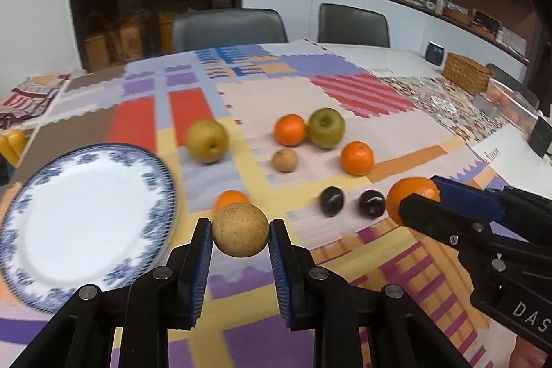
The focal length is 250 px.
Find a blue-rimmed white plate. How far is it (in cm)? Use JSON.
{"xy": [79, 224], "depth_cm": 21.1}
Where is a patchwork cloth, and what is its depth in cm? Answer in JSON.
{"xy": [260, 355], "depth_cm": 13.7}
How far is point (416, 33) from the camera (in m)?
1.419
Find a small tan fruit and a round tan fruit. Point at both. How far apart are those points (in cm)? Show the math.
Small tan fruit: at (285, 160), depth ≈ 26.5 cm
Round tan fruit: at (240, 229), depth ≈ 11.0 cm
Difference in the image plane ≈ 5.8 cm
Depth difference = 26.5 - 11.0 = 15.5 cm
Total distance = √(difference in the image plane² + depth difference²) = √(5.8² + 15.5²) = 16.5 cm
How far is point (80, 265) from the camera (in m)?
0.177
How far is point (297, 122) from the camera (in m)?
0.295
